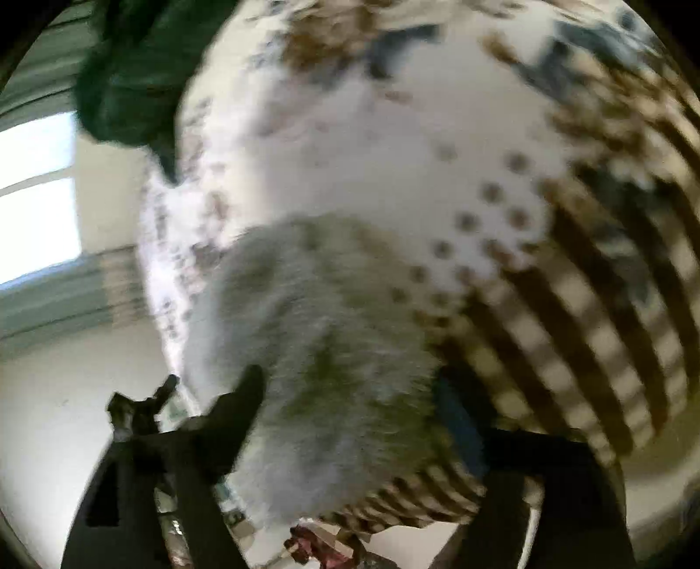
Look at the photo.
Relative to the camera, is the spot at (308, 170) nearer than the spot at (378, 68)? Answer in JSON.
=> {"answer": false}
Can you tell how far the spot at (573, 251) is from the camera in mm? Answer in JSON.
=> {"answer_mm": 106}
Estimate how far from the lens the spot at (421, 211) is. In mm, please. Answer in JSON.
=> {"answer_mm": 165}
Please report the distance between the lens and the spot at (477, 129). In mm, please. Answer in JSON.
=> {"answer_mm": 125}
